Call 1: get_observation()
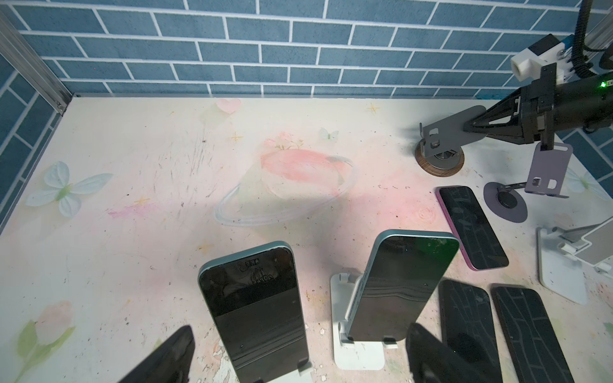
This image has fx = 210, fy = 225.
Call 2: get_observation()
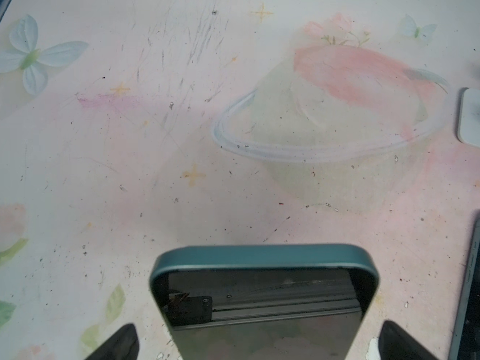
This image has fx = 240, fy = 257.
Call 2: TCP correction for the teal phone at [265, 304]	Right: 3 mm, then up: 22 mm.
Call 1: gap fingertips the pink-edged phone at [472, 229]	420 mm.
